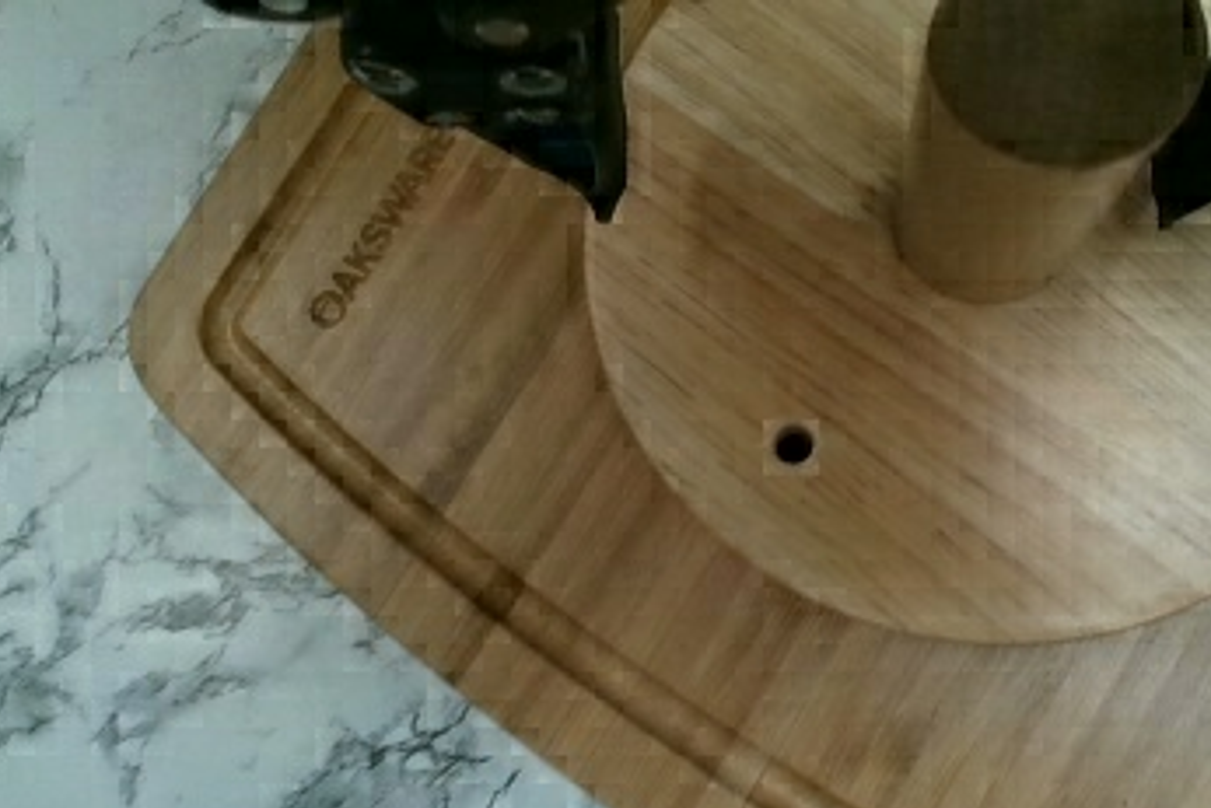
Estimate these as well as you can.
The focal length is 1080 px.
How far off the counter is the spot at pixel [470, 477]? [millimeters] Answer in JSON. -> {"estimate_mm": 18}
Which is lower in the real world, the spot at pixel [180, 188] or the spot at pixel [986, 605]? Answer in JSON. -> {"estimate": "spot at pixel [180, 188]"}
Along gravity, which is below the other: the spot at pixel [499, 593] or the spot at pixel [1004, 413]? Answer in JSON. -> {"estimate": "spot at pixel [499, 593]"}
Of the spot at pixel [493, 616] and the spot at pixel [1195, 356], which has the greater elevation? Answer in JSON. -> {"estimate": "spot at pixel [1195, 356]"}
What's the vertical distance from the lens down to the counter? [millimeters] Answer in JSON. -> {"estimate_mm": 226}
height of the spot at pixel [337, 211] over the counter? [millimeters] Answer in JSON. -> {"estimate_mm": 19}
